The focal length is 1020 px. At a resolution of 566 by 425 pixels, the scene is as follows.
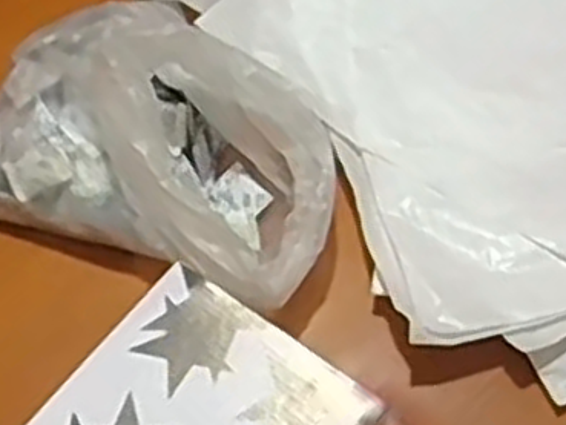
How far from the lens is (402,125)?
0.708 m

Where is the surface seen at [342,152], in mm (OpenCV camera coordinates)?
(41, -41, 698)

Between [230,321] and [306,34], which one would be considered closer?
[230,321]

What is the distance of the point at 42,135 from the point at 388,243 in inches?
9.18

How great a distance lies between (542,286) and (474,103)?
15.3cm

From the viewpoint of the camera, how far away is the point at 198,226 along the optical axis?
618mm

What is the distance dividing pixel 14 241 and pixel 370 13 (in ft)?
0.973

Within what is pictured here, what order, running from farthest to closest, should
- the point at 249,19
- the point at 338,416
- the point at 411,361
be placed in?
the point at 249,19 → the point at 411,361 → the point at 338,416

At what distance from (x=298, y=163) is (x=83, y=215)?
0.141 metres

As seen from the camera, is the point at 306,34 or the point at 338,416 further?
the point at 306,34

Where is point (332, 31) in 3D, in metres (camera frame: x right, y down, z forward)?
(0.036, -0.131, 0.741)

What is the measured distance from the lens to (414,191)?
0.678 meters

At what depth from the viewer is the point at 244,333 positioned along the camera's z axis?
0.553m

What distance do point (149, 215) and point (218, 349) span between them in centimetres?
11.6

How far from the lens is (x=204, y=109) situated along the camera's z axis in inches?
27.04

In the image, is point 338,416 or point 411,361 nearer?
point 338,416

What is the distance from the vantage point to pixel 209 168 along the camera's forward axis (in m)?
0.717

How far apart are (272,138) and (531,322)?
20.3 cm

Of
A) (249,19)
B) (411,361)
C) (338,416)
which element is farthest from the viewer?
(249,19)

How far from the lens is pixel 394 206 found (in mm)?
672

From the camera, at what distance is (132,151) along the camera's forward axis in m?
0.613

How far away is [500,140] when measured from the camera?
27.32 inches

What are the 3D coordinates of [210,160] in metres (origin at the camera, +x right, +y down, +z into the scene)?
(-0.050, -0.036, 0.718)
